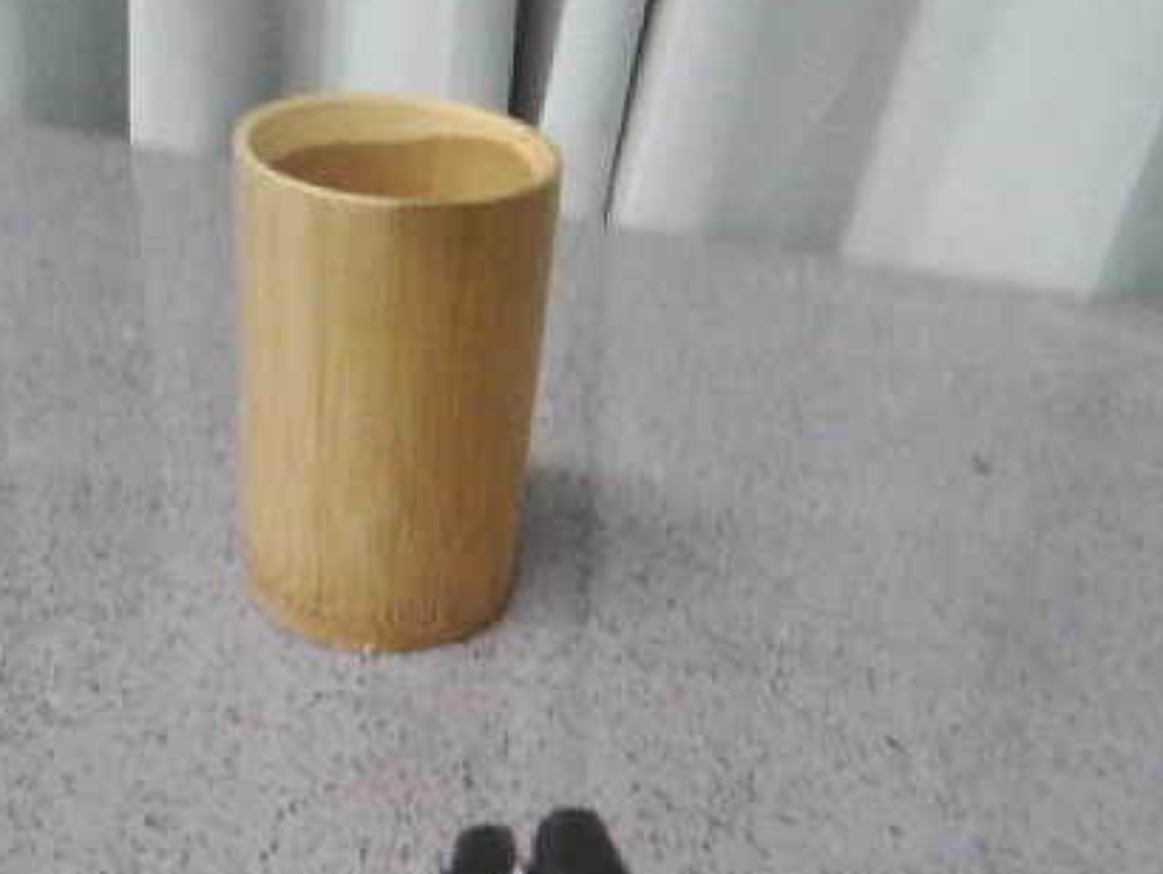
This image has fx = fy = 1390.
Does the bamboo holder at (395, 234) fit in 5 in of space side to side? yep
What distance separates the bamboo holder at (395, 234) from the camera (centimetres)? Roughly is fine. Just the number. 31
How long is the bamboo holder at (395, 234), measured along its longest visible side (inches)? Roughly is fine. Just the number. 6
